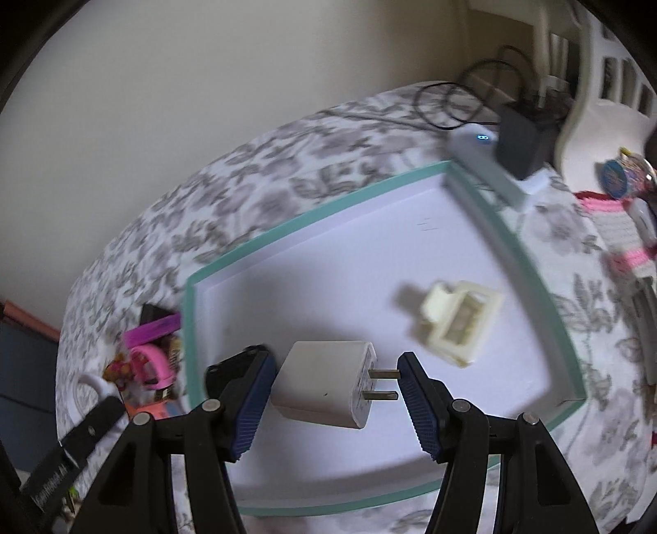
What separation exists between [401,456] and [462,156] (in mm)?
284

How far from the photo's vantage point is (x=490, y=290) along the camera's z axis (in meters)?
0.142

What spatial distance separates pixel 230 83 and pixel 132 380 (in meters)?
0.495

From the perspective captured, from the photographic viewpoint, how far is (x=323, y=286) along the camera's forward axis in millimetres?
215

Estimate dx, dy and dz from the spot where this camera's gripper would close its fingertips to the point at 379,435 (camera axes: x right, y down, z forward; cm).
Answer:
(3.1, 6.6, 2.6)

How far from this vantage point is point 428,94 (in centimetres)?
29.9

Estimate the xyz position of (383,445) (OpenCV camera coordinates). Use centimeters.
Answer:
(3.5, 10.9, 15.1)

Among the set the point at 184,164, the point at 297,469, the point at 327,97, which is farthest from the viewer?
the point at 184,164

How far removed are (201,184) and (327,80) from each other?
29.2 centimetres

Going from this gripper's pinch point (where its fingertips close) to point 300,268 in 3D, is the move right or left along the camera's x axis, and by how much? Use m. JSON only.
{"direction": "left", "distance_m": 0.031}

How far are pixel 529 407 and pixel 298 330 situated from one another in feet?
0.636

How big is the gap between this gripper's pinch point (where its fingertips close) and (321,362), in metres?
0.022

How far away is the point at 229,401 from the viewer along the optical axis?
0.076 metres

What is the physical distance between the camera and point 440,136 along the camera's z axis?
249mm

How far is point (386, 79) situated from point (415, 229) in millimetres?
367

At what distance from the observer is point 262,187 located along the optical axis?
302 millimetres

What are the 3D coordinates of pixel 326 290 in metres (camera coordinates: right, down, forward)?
(-0.005, 0.001, 0.213)

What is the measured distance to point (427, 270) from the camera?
0.192m

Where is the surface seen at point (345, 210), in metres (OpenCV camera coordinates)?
(0.011, -0.072, 0.223)

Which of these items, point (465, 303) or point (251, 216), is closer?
point (465, 303)

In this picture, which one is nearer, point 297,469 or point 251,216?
point 297,469

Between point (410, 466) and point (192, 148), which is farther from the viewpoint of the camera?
point (192, 148)

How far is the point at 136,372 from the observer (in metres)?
0.208

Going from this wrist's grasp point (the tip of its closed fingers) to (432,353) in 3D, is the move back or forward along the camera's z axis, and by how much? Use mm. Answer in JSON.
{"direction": "forward", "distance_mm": 37}

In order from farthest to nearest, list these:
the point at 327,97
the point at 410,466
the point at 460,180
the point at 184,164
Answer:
the point at 184,164
the point at 327,97
the point at 460,180
the point at 410,466

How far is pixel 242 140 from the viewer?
40.1cm

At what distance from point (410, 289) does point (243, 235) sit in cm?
18.9
